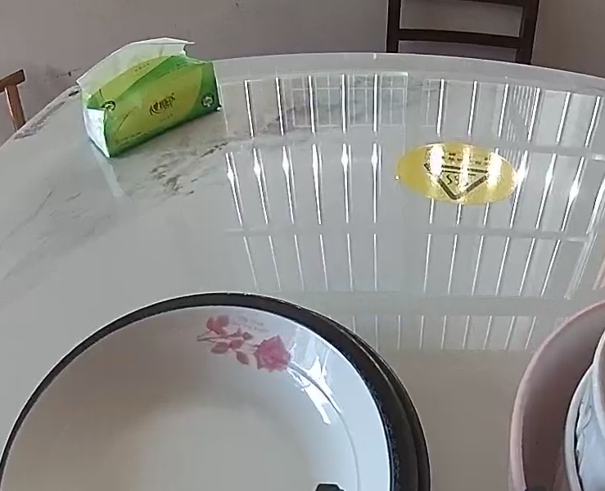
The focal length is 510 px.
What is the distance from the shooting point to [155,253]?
1.154ft

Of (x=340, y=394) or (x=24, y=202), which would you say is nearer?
(x=340, y=394)

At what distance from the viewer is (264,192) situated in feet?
1.29

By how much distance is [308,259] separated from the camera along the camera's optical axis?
323 millimetres

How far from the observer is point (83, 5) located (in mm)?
1169

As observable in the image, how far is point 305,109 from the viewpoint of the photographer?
20.38 inches

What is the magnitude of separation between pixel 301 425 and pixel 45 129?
603 millimetres

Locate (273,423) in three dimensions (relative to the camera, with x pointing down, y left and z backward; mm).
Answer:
(77, 15, -213)

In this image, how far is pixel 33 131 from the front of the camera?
0.63 meters

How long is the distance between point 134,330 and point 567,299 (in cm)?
24.4

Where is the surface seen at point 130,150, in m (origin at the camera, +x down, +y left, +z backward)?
(-0.104, 0.181, -0.499)

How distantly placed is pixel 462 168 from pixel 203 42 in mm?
1025

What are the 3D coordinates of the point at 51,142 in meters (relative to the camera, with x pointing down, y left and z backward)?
(-0.144, 0.322, -0.575)

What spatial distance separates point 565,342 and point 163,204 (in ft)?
1.08

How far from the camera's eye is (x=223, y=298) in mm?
252

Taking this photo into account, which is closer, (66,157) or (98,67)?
(98,67)

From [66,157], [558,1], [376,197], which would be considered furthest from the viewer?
[558,1]

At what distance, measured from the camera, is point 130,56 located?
488 mm

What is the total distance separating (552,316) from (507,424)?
3.23 inches

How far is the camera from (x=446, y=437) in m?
0.21

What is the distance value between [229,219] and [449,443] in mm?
229

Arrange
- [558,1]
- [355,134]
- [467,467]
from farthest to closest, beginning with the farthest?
1. [558,1]
2. [355,134]
3. [467,467]

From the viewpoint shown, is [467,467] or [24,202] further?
[24,202]
